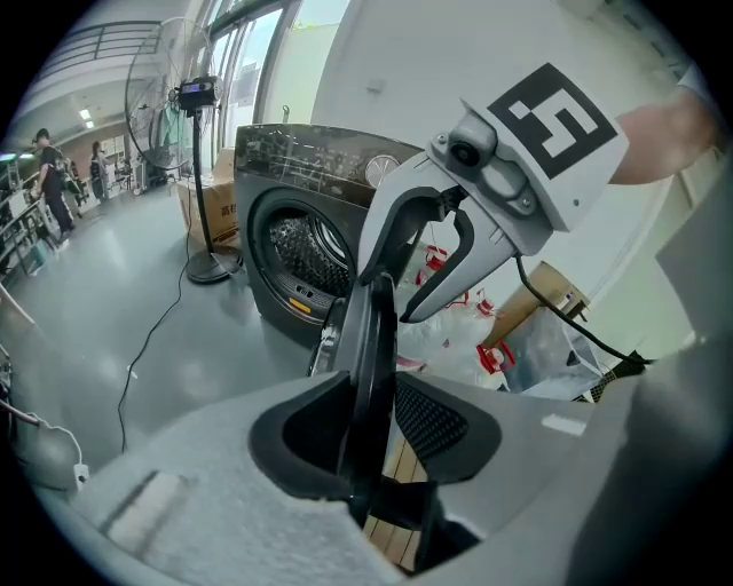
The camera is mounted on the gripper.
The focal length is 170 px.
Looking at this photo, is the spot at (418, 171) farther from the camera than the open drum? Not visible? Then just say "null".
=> no
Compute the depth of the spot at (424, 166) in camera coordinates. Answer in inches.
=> ~4.3 inches
